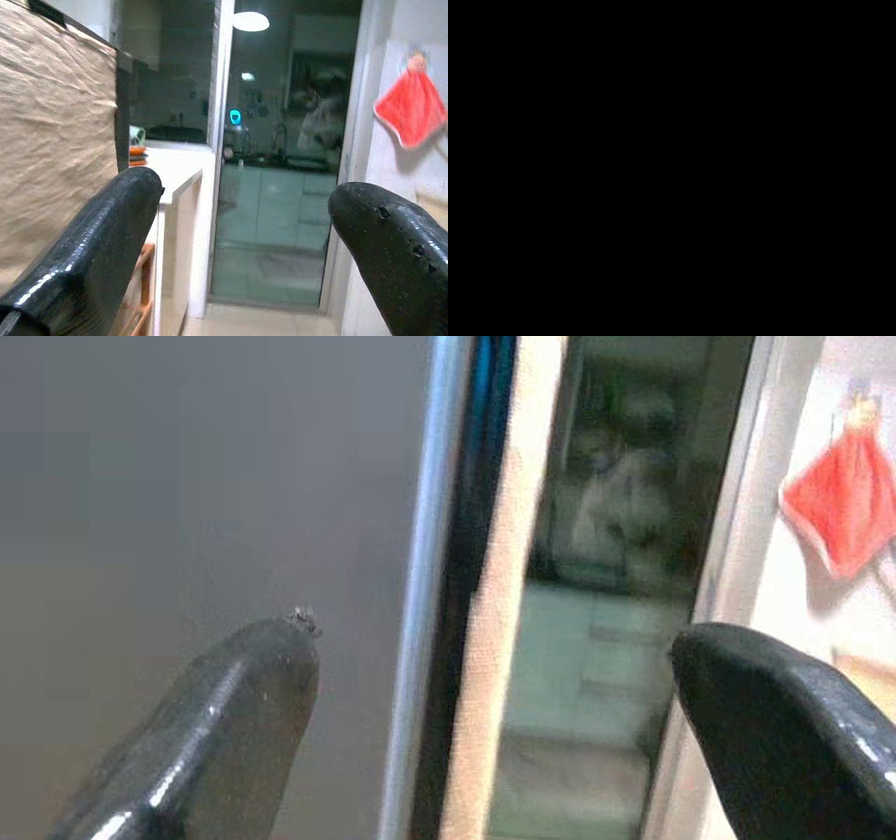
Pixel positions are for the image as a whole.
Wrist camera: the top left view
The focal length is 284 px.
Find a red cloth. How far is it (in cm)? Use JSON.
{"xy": [412, 105], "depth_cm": 96.3}
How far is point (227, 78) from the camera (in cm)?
113.1
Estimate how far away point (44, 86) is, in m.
0.358
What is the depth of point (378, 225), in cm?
7.5
